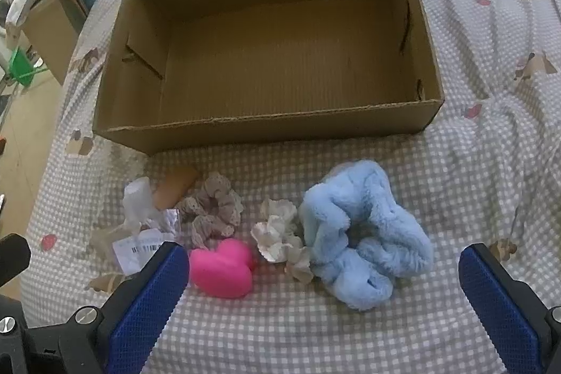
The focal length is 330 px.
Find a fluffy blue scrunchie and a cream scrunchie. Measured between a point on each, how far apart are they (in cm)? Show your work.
Fluffy blue scrunchie: at (365, 237), depth ~ 20.8 cm
Cream scrunchie: at (278, 235), depth ~ 21.7 cm
Gap across the image ~ 5.9 cm
Depth gap = 21.7 - 20.8 = 0.9 cm
Total distance = sqrt(gap across the image**2 + depth gap**2) = sqrt(5.9**2 + 0.9**2) = 6.0 cm
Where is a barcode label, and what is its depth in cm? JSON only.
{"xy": [142, 243], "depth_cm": 22.6}
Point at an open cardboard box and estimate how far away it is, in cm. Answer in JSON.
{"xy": [270, 125], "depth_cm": 24.0}
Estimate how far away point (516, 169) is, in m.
0.233
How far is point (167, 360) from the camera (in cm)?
18.1
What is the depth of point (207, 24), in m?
0.362
